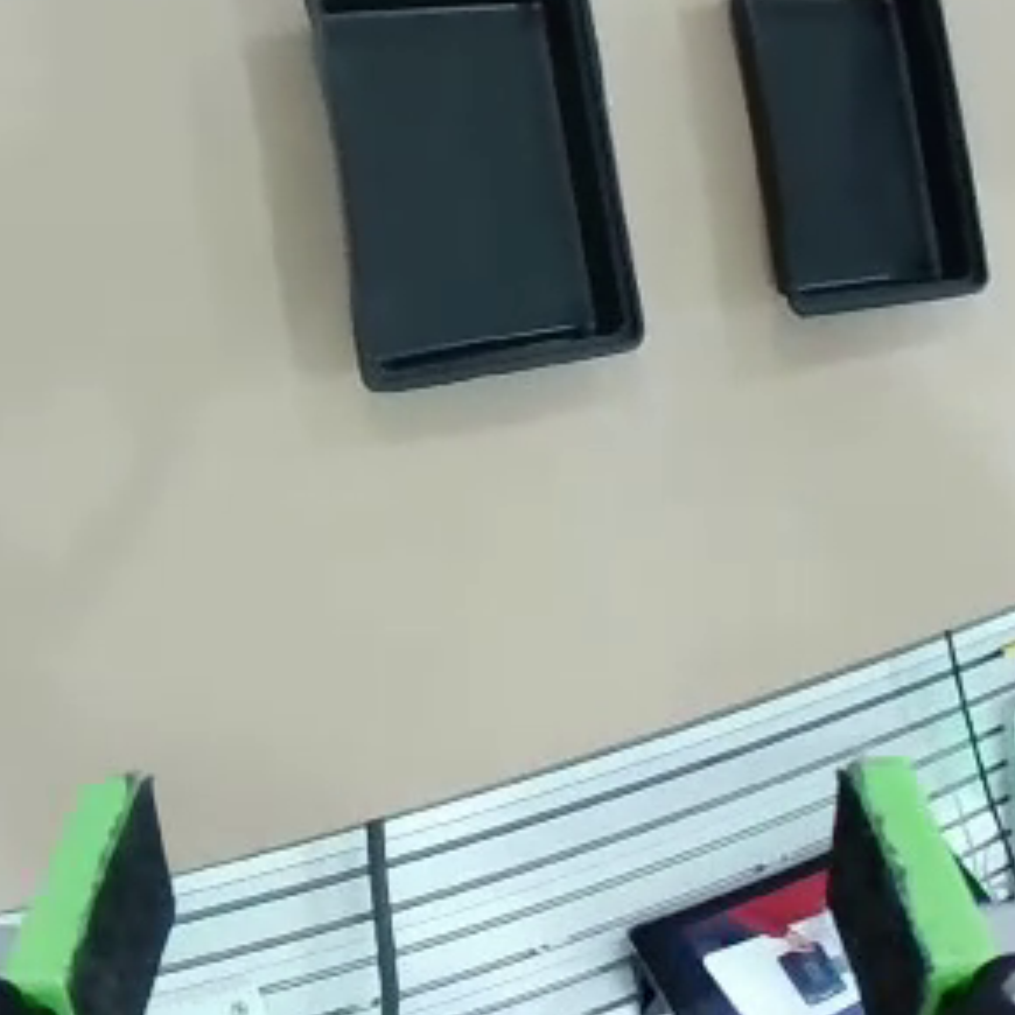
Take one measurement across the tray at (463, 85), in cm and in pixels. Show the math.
Actual span ≈ 12.8 cm
Edge pixels: (340, 183), (606, 139)
Apparent span = √((606 − 340)² + (183 − 139)²) = 270 px
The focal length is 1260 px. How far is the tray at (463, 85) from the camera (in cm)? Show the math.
Distance = focal length × actual span / apparent span = 1260 × 12.8 / 270 = 59.7 cm
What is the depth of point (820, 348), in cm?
66.4
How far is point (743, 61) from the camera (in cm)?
62.4
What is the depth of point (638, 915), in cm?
78.2
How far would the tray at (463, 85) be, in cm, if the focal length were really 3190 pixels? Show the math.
Distance = focal length × actual span / apparent span = 3190 × 12.8 / 270 = 151.2 cm
